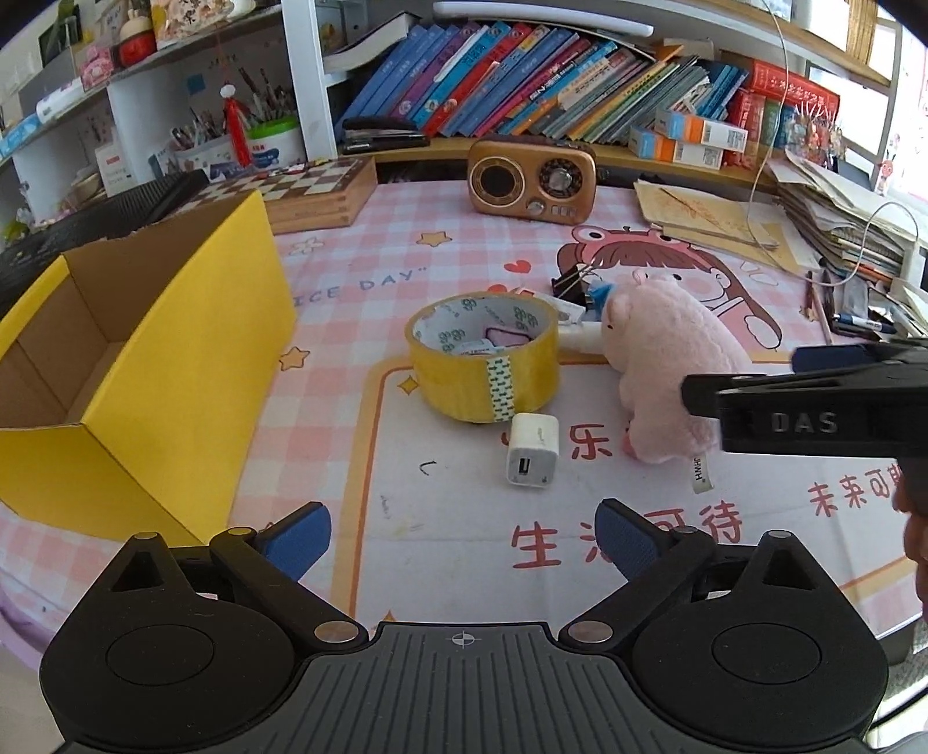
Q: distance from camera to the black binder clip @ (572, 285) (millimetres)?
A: 328 mm
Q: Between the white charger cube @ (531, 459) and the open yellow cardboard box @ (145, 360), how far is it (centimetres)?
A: 18.9 cm
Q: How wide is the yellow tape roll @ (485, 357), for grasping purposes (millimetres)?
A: 82 mm
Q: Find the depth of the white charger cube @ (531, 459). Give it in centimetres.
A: 21.3 cm
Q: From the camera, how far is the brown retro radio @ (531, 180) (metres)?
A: 0.406 m
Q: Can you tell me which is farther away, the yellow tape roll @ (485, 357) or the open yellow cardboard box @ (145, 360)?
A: the yellow tape roll
